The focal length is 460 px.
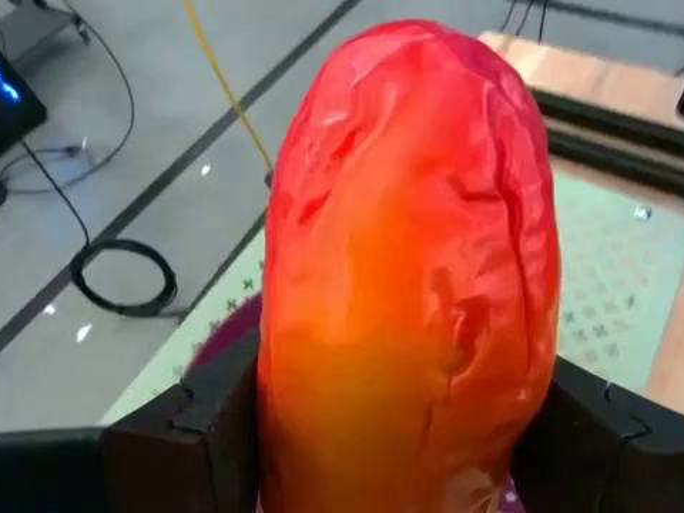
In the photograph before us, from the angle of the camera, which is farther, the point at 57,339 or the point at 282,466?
the point at 57,339

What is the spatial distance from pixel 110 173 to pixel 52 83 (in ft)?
2.511

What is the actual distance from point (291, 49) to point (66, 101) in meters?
1.032

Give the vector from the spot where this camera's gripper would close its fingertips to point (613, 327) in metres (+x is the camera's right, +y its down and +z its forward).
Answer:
(0.129, 0.016, 0.124)

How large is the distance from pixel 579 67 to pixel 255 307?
552mm

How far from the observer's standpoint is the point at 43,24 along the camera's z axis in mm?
2133

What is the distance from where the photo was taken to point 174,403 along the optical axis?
6.8cm

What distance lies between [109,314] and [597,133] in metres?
1.382

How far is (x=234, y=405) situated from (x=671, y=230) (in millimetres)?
278

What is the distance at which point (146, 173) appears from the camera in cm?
172.5

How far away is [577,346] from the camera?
23.1cm

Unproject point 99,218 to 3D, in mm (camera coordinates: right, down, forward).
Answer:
(-869, -135, 1631)

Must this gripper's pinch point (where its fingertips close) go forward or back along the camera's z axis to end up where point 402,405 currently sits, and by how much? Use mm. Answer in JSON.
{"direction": "back", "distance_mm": 42}

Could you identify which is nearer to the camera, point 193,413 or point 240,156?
point 193,413

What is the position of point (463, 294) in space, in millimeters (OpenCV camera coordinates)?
(18, 5, 67)

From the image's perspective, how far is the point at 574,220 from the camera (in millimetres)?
273

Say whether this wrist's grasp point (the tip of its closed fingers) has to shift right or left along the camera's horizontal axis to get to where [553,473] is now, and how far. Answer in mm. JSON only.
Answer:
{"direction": "right", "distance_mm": 26}

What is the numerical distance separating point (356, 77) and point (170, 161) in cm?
182.0

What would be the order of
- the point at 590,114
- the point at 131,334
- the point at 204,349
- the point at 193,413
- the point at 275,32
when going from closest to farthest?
the point at 193,413 < the point at 204,349 < the point at 590,114 < the point at 131,334 < the point at 275,32

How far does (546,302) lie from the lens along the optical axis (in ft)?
0.237

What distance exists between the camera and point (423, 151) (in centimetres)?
7.0

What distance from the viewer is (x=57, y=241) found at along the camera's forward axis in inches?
62.81

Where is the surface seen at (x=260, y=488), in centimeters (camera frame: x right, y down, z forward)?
(-1.5, 4.2, 8.2)

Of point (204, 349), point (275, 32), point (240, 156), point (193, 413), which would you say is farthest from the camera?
point (275, 32)

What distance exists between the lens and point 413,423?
0.223 feet

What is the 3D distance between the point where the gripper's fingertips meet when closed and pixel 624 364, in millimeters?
176

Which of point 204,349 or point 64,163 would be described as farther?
point 64,163
